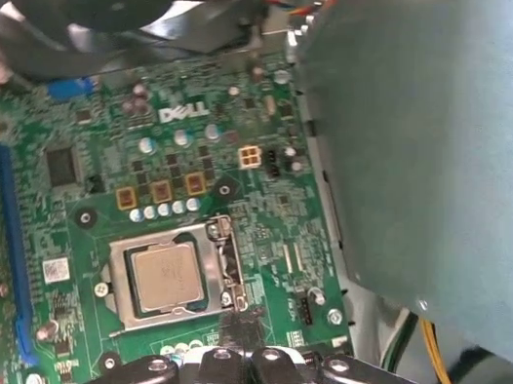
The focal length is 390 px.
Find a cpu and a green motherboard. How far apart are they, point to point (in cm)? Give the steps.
Cpu: pixel (168, 278), depth: about 19.5 cm
Green motherboard: pixel (147, 179), depth: about 20.5 cm
Gap across the image: about 5.1 cm
Depth gap = 20.5 - 19.5 = 1.0 cm
Straight-line distance = sqrt(gap across the image^2 + depth gap^2) = sqrt(5.1^2 + 1.0^2) = 5.2 cm
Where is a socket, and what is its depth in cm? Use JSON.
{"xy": [118, 313], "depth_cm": 19.7}
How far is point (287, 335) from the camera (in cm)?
20.0
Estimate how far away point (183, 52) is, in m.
0.160
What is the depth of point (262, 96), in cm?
21.3
